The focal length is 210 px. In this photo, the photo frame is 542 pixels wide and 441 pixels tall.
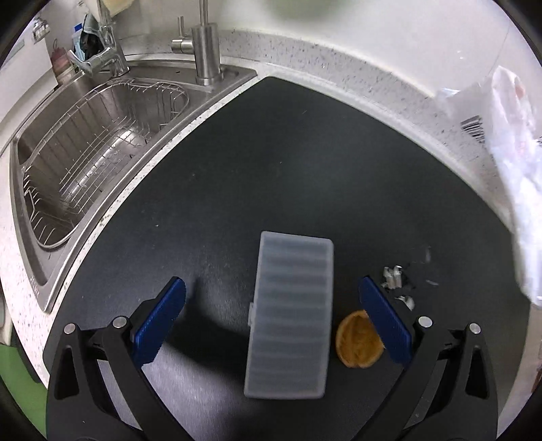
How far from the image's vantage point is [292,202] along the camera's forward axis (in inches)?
6.27

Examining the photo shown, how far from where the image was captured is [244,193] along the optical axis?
15.9 cm

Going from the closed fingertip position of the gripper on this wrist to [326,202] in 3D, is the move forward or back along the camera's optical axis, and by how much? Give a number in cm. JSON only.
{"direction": "forward", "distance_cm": 3.1}

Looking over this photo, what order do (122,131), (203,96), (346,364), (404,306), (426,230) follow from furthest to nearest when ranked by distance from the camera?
(122,131)
(203,96)
(426,230)
(346,364)
(404,306)

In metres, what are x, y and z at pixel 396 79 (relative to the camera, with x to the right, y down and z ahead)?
(0.175, -0.195, 0.201)

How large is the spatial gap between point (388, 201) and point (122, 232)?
23.1 centimetres

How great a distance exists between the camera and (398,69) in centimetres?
19.3

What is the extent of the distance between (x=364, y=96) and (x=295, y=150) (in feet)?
0.596

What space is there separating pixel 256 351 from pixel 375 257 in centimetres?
10.8

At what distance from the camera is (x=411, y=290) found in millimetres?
133

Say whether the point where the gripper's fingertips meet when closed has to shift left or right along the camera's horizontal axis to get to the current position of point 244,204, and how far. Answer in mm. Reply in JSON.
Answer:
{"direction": "left", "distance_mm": 19}

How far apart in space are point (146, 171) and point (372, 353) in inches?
9.01

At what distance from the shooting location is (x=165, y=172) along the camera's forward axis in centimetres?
16.3

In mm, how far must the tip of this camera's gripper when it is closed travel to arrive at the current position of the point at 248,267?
15

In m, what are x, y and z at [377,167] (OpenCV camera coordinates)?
(0.108, -0.053, 0.187)

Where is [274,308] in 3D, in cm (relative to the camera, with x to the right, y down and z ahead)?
(0.3, 5.3, 11.6)

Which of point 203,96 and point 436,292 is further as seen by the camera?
point 203,96

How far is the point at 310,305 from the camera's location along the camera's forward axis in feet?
0.391

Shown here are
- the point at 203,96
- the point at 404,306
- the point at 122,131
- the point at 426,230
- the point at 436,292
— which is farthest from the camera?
the point at 122,131

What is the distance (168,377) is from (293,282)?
0.351 feet

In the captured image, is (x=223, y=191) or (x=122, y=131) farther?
(x=122, y=131)

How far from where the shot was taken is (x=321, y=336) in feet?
0.365

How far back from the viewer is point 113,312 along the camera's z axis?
0.353 ft

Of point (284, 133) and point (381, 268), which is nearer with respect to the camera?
point (381, 268)

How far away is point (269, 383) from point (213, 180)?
0.152 metres

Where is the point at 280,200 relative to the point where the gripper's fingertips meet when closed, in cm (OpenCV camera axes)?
(0.8, -4.9, 2.9)

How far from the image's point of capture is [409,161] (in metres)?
0.199
